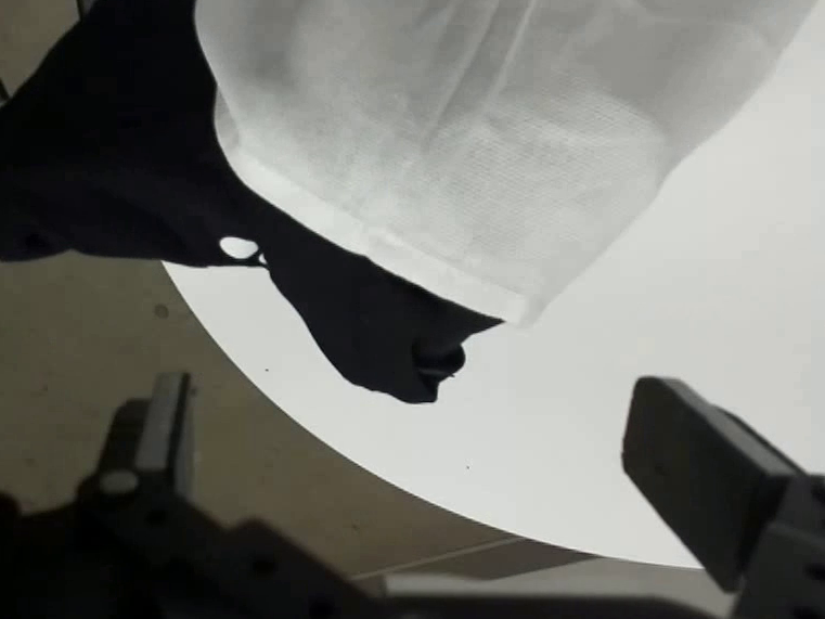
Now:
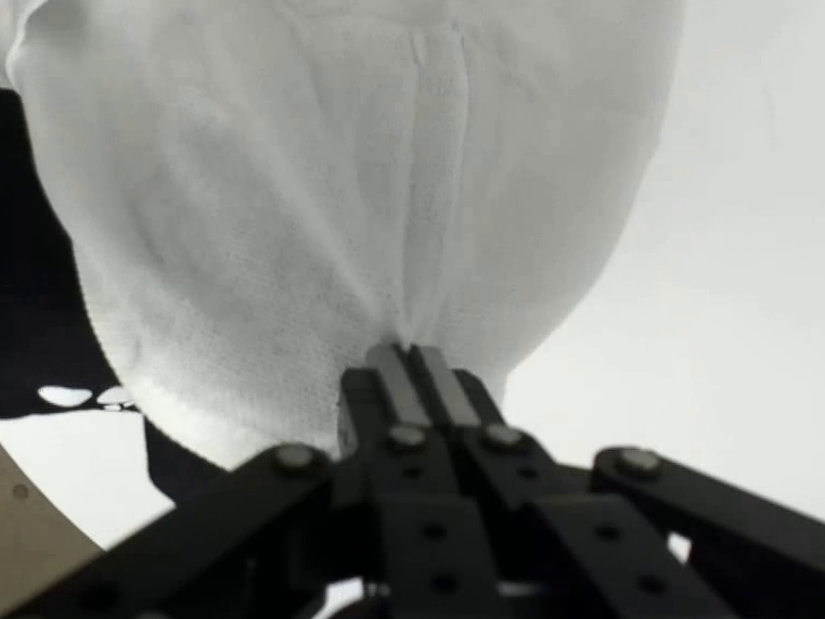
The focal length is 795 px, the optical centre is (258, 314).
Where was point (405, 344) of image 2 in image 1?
moved
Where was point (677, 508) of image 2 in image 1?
on the gripper
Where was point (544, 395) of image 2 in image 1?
[663, 294]
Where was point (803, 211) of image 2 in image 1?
out of view
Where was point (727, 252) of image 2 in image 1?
out of view
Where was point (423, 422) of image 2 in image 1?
on the gripper
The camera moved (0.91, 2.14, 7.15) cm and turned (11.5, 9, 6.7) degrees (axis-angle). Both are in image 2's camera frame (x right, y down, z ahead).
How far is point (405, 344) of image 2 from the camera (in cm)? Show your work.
Same point in image 1: it moved, so can't triangulate
Depth ≈ 17.1 cm
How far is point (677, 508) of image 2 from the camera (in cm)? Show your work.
Same point in image 1: it moves with the camera, so can't triangulate
Depth ≈ 11.1 cm
